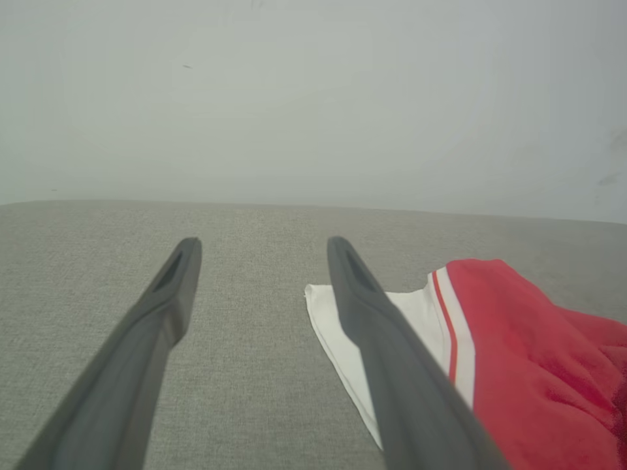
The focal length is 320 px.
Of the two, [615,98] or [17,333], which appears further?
[615,98]

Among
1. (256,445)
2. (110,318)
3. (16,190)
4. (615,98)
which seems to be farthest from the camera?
(615,98)

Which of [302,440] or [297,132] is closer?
[302,440]

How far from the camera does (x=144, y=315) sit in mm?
68

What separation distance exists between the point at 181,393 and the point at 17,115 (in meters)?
0.574

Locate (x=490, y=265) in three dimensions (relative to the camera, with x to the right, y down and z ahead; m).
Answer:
(0.144, 0.025, 0.278)

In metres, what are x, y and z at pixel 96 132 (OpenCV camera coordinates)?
(-0.371, -0.177, 0.500)

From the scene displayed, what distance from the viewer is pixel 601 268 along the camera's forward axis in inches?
15.99

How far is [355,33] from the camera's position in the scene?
1.621 ft

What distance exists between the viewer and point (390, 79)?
1.769 feet

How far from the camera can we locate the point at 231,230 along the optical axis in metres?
0.373

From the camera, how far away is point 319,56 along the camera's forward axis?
1.648 feet

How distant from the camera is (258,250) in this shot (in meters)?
0.342

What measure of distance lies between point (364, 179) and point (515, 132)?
0.954 feet

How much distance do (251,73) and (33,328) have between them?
45.0 centimetres

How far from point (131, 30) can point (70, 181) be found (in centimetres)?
29.1

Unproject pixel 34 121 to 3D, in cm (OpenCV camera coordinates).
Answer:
(-47.0, -19.2, 47.3)

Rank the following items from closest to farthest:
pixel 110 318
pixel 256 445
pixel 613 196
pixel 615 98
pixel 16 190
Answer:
pixel 256 445 → pixel 110 318 → pixel 16 190 → pixel 615 98 → pixel 613 196

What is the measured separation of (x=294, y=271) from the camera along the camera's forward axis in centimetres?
31.7

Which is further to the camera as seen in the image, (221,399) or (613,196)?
(613,196)

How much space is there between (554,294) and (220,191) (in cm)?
50.6

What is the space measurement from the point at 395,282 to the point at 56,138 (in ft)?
1.933

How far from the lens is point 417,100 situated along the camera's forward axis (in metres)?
0.566
